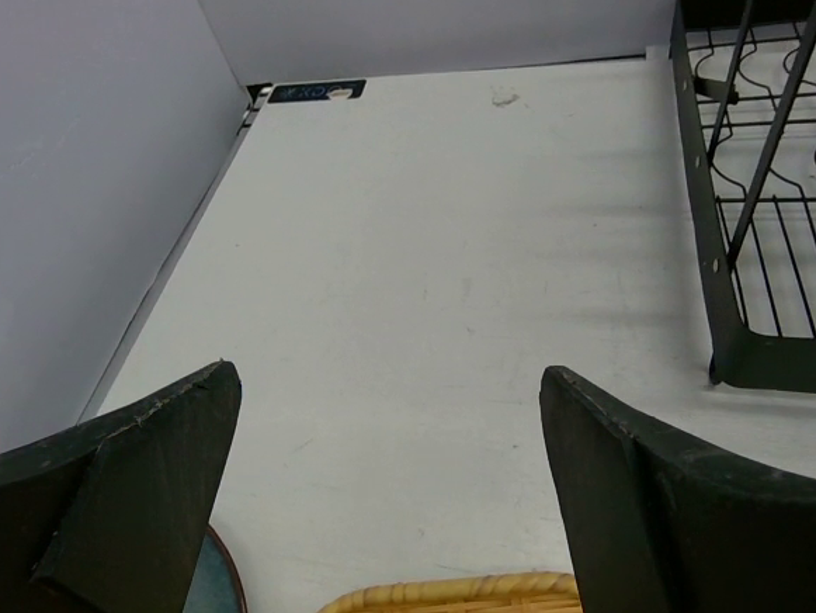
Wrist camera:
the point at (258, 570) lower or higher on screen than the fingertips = lower
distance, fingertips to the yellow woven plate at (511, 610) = 180 millimetres
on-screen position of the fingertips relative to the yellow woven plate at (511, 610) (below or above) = above
